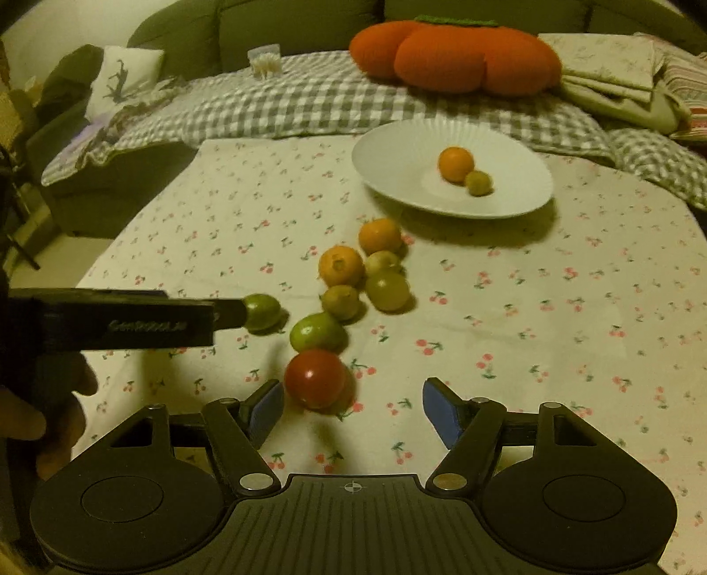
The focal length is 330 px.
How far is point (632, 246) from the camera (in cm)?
25.6
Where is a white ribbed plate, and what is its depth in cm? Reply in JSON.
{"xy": [398, 155], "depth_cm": 34.6}
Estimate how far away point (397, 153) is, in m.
0.347
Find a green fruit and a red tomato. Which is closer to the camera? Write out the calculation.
Green fruit: pixel (317, 332), depth ≈ 21.2 cm
Red tomato: pixel (315, 378), depth ≈ 18.5 cm
Comparison: 18.5 < 21.2
Answer: red tomato
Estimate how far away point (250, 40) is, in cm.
78.5
